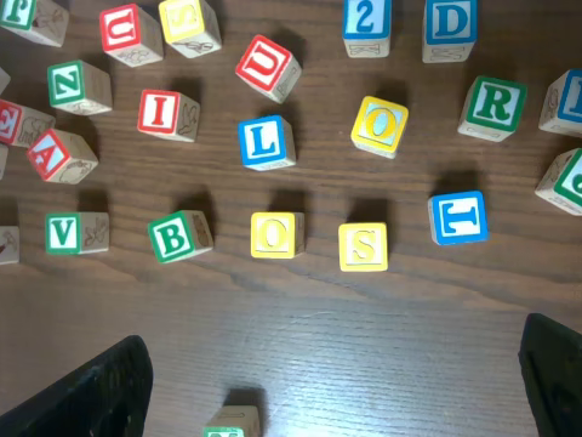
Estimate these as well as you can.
If the image gets a direction arrow showing which way the gripper must move to reach the green-faced cube located at column 578, row 186, does it point left or right?

right

If this picture were projected onto a translucent screen, which side would the green-faced cube located at column 578, row 186 be on for someone watching from behind it: left or right?

left

